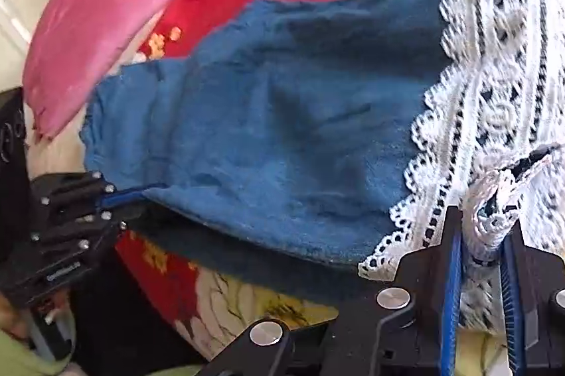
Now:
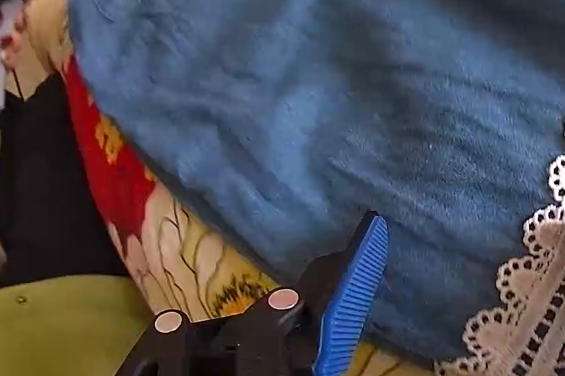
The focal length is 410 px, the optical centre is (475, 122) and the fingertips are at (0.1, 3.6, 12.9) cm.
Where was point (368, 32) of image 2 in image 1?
[303, 107]
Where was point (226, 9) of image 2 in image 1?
[203, 128]
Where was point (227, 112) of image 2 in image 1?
[226, 200]
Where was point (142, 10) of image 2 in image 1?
[149, 157]
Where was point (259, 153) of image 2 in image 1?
[253, 218]
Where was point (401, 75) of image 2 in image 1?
[329, 127]
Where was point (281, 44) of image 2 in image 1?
[250, 138]
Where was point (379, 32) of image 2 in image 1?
[309, 104]
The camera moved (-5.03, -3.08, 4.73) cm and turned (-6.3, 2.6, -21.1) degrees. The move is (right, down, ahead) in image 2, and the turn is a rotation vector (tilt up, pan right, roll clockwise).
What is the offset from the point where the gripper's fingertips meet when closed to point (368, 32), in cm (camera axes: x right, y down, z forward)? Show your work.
Match in image 1: (303, 107)
Lens distortion: too large to triangulate
Estimated depth: about 16.7 cm
Right of the camera: about -4.5 cm
Down from the camera: about -3.9 cm
Offset = (right, down, depth) - fingertips = (-4.5, -3.9, 16.7) - (0.1, 3.6, 12.9) = (-4.6, -7.5, 3.8) cm
Between the fingers? no
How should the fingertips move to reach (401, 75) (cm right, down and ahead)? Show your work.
Match in image 1: (329, 127)
Lens distortion: too large to triangulate
Estimated depth: about 15.2 cm
Right of the camera = (x - centre x) * depth / focal length = (401 - 475) * 15.2 / 410 = -2.7 cm
Down from the camera = (y - centre y) * depth / focal length = (75 - 122) * 15.2 / 410 = -1.7 cm
Offset = (right, down, depth) - fingertips = (-2.7, -1.7, 15.2) - (0.1, 3.6, 12.9) = (-2.8, -5.3, 2.3) cm
Between the fingers? no
